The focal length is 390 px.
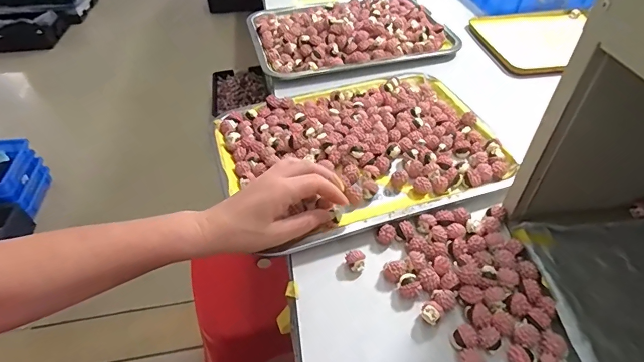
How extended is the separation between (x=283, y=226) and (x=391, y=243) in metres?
0.12

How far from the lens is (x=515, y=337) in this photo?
33.6 centimetres

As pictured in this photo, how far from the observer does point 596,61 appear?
297 mm

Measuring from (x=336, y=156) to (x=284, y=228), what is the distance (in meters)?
0.14

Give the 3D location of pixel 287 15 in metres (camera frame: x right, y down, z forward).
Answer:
(-0.069, -0.330, 0.787)

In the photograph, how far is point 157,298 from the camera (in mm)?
1365

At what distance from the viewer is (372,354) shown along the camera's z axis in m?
0.34

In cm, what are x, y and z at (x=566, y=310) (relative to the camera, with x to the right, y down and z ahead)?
(20.9, 11.1, 33.8)

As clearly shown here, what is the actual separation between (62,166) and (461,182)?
2434 millimetres

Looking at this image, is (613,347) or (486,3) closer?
(613,347)

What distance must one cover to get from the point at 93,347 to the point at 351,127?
109.0cm

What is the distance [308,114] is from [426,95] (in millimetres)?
178

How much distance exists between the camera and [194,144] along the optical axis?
96.35 inches

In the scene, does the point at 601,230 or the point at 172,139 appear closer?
the point at 601,230

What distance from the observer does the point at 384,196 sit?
1.512 feet

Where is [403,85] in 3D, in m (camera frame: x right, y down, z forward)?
(0.124, -0.146, 0.601)

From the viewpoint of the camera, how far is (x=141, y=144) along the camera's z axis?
2.37 metres

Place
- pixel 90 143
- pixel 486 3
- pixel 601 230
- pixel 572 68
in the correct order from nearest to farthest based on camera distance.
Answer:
1. pixel 572 68
2. pixel 601 230
3. pixel 486 3
4. pixel 90 143

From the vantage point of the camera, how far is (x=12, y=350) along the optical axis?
1.18 m

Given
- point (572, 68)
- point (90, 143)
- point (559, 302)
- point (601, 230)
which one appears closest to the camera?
point (572, 68)

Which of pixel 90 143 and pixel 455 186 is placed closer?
pixel 455 186

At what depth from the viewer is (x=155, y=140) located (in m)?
2.38

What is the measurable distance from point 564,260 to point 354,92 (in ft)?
1.13
